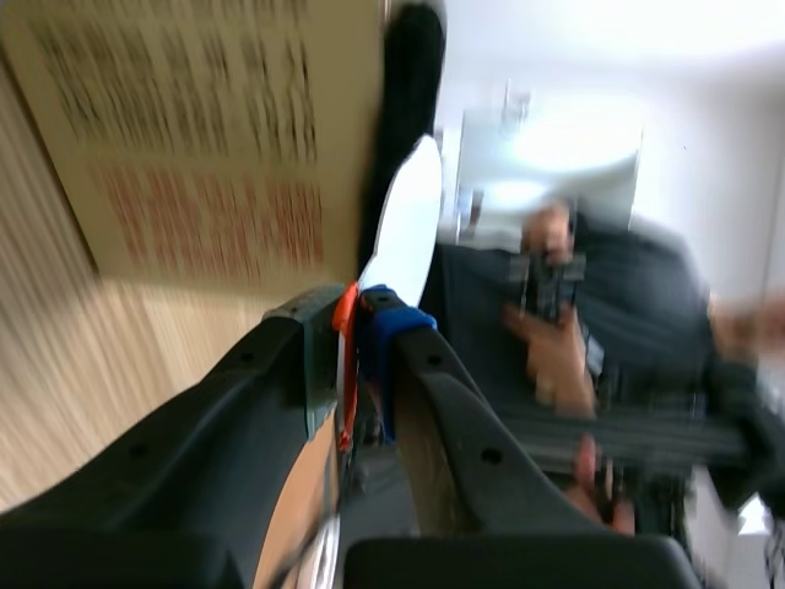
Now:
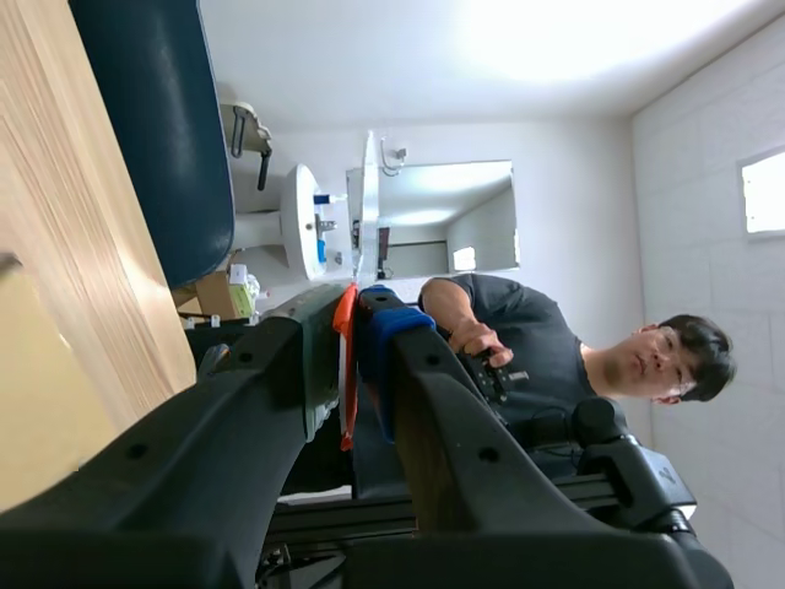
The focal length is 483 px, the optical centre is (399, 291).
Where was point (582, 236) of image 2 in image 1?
[700, 225]
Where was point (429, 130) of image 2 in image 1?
[556, 87]
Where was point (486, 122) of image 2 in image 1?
[619, 86]
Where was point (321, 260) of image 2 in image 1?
hidden
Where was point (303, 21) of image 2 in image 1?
out of view
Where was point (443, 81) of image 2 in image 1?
[587, 29]
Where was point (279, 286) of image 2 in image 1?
hidden
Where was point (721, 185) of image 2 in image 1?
out of view
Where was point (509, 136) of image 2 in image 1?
[641, 106]
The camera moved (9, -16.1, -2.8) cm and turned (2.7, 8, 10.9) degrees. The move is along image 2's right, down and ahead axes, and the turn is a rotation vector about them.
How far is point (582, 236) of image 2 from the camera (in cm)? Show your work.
Same point in image 1: (700, 225)
Lens distortion: small
Without the rotation = (700, 225) rotated by (-2.7, -8, -10.9) degrees = (598, 206)
Disparity in y = 206 − 236 = -30 px
Pixels from centre = 206 − 291 = -85 px
Depth = (focal length × move down − pixels from centre × move ahead) ÷ disparity = (483 × (-16.1) − (-85) × (-2.8)) ÷ (-30) = (-7776.3 − 238) ÷ (-30) = -8014.3 ÷ (-30) = 267.1 cm
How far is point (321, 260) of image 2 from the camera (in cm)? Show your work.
Same point in image 1: hidden, so can't triangulate
Depth ≈ 255.2 cm
